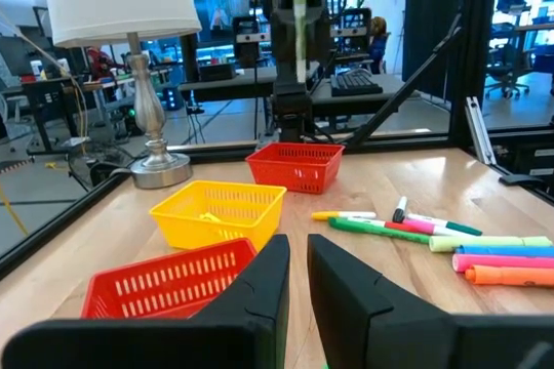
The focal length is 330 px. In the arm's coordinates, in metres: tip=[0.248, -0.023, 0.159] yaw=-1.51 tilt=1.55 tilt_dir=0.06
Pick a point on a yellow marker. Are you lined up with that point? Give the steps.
Yellow marker: at (319, 215)
Where the gripper would land if lowered vertically: below the image
Error right in the image: about 0.059 m
Error up in the image: about 0.342 m
Image right, in the arm's axes = (cos(yaw), sin(yaw)) = (cos(-1.51), sin(-1.51)) = (0.061, -0.998)
Image up, in the arm's axes = (-sin(yaw), cos(yaw)) = (0.998, 0.061)
Move = error right * image right + error up * image up = 0.059 * (0.061, -0.998) + 0.342 * (0.998, 0.061) = (0.345, -0.038) m
Goal = tip + move = (0.248, -0.023) + (0.345, -0.038) = (0.593, -0.061) m
Distance to move = sqrt(0.345^2 + (-0.038)^2) = 0.347 m
Lined up (within 0.02 m)? 0.347 >= 0.02, so no
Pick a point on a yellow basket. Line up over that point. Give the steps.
Yellow basket: at (216, 211)
Where the gripper would land if lowered vertically: below the image
Error right in the image: about -0.095 m
Error up in the image: about 0.372 m
Image right, in the arm's axes = (cos(yaw), sin(yaw)) = (cos(-1.51), sin(-1.51)) = (0.061, -0.998)
Image up, in the arm's axes = (-sin(yaw), cos(yaw)) = (0.998, 0.061)
Move = error right * image right + error up * image up = -0.095 * (0.061, -0.998) + 0.372 * (0.998, 0.061) = (0.365, 0.118) m
Goal = tip + move = (0.248, -0.023) + (0.365, 0.118) = (0.613, 0.095) m
Distance to move = sqrt(0.365^2 + 0.118^2) = 0.384 m
Lined up to begin with (within 0.02 m)? 0.384 >= 0.02, so no
